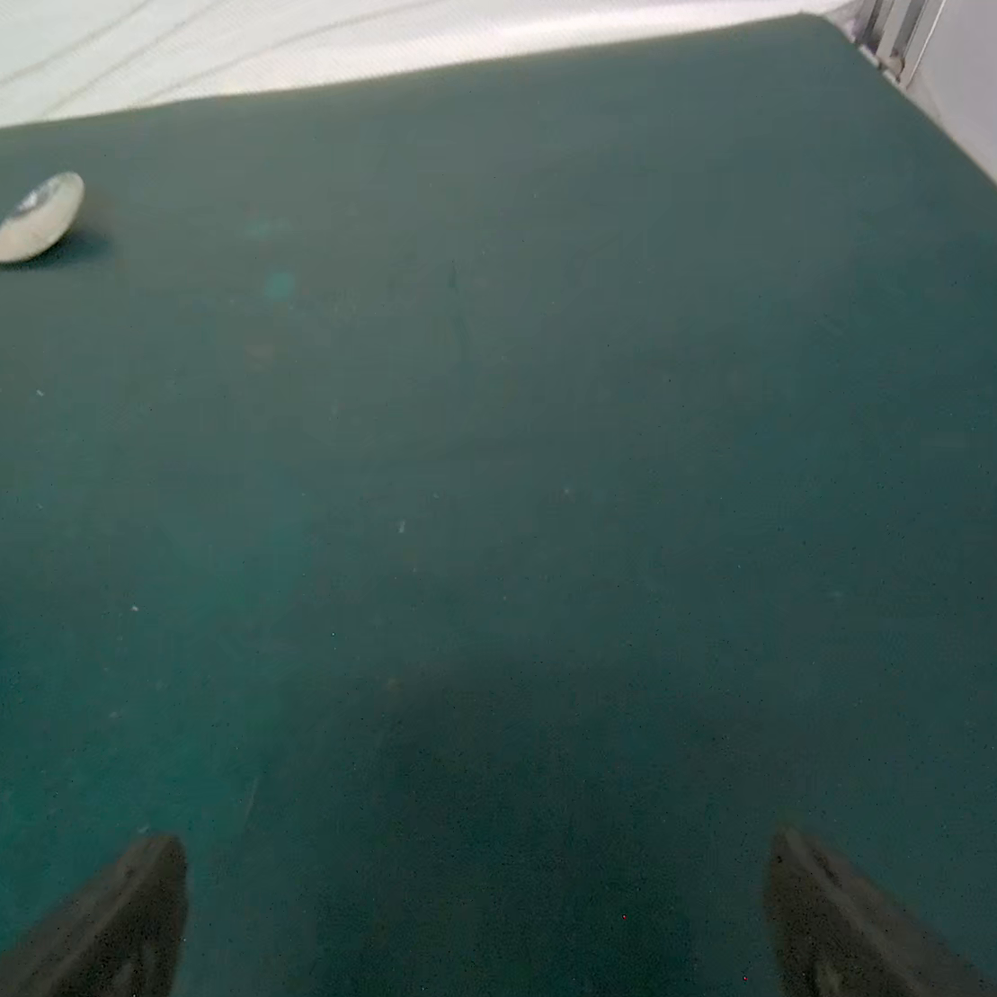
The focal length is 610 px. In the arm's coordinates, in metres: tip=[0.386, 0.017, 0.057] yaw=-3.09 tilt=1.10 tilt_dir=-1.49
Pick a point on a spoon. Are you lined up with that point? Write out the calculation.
Spoon: at (41, 218)
Where the gripper would land, going straight down: (471, 913)
Error right in the picture: about -0.192 m
Error up in the picture: about 0.252 m
Picture right, in the arm's axes = (cos(yaw), sin(yaw)) = (cos(-3.09), sin(-3.09)) = (-0.999, -0.052)
Picture up, in the arm's axes = (-sin(yaw), cos(yaw)) = (0.052, -0.999)
Move = error right * picture right + error up * picture up = -0.192 * (-0.999, -0.052) + 0.252 * (0.052, -0.999) = (0.205, -0.242) m
New position = tip + move = (0.386, 0.017) + (0.205, -0.242) = (0.591, -0.225) m
Distance to move = sqrt(0.205^2 + (-0.242)^2) = 0.317 m
Lined up (within 0.02 m)? 0.317 >= 0.02, so no
